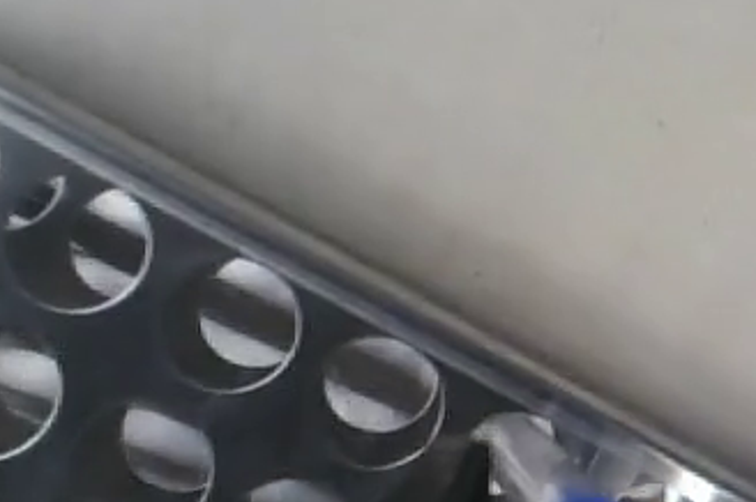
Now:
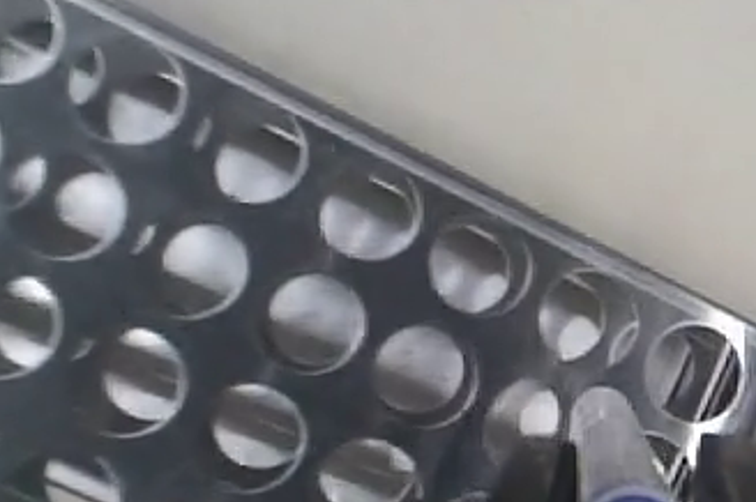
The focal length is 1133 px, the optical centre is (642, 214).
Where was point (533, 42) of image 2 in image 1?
[687, 182]
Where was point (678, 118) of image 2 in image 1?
out of view
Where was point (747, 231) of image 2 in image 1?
out of view
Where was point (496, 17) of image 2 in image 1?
[645, 151]
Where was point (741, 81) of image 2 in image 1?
out of view
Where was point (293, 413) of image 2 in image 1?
out of view
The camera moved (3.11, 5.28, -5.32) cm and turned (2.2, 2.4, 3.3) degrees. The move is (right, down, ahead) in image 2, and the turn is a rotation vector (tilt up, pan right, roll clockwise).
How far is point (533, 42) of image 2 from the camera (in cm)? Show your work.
Match in image 1: (687, 182)
Lens distortion: small
Corrected for the turn = (687, 182) rotated by (-2.2, -2.4, -3.3) degrees = (639, 224)
Shift in y = 224 - 42 = 182 px
Pixels from centre = 224 - 214 = 10 px
Depth = (focal length × move down - pixels from centre × move ahead) / shift = (1133 × 5.28 - 10 × (-5.32)) / 182 = (5982.24 - (-53.2)) / 182 = 6035.44 / 182 = 33.2 cm
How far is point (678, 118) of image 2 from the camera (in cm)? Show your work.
Match in image 1: out of view, so can't triangulate
Estimated depth ≈ 33.9 cm
